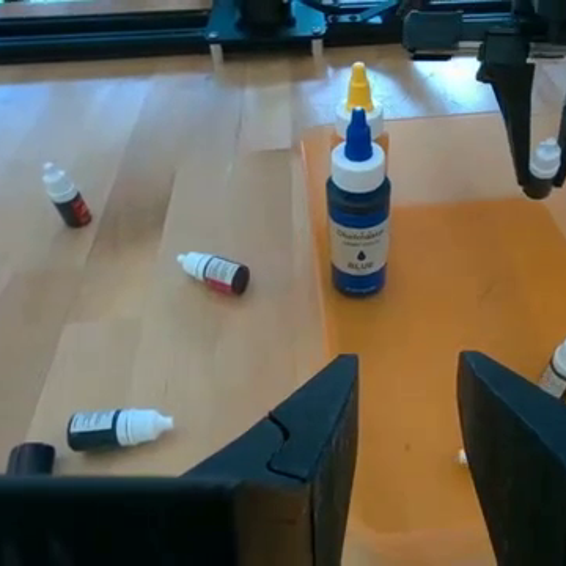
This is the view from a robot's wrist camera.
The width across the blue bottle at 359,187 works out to 3.2 centimetres.
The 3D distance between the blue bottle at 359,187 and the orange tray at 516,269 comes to 13.7 centimetres.
